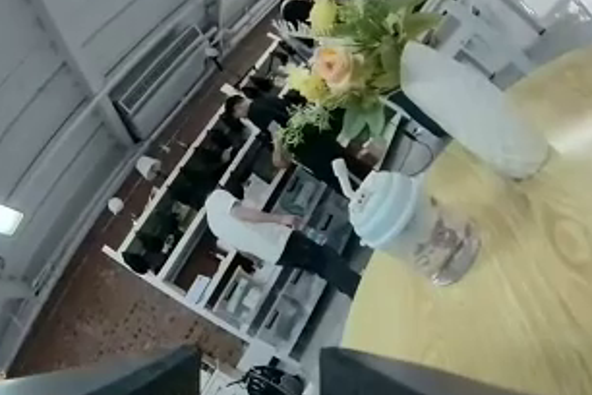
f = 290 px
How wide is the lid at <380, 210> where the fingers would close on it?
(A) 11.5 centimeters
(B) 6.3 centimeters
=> B
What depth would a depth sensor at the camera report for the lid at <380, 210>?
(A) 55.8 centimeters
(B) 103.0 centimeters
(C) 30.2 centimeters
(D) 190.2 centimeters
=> C
